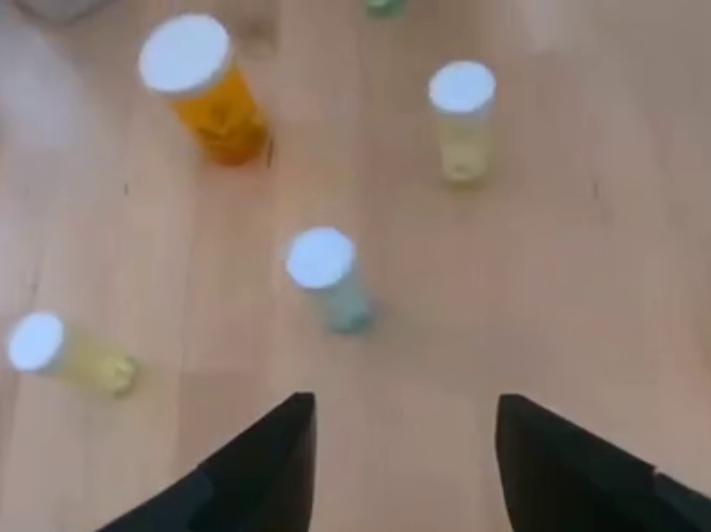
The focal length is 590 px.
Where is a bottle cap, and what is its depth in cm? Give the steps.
Position in the image: (461, 87)
Opposite edges: (430, 88), (495, 88)
Size in pixels = 495 - 430 = 65 px
True size ~ 2.6 cm
Distance from the camera = focal length * true size / size in pixels = 590 * 2.6 / 65 = 23.6 cm
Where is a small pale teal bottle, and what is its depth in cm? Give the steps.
Position in the image: (322, 253)
Opposite edges: (303, 289), (357, 274)
Size in pixels = sqrt((357 - 303)**2 + (289 - 274)**2) = 56 px
True size ~ 2.2 cm
Distance from the camera = focal length * true size / size in pixels = 590 * 2.2 / 56 = 23.2 cm
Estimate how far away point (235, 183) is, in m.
0.323
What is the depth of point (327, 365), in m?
0.275
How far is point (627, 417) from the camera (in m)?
0.241
